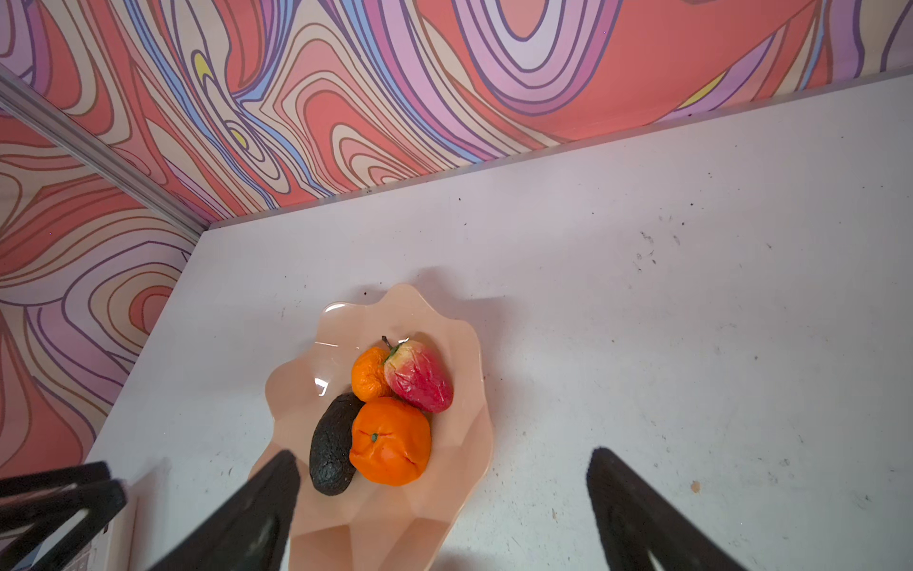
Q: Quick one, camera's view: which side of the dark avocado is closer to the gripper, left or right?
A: right
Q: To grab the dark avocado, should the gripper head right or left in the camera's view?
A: left
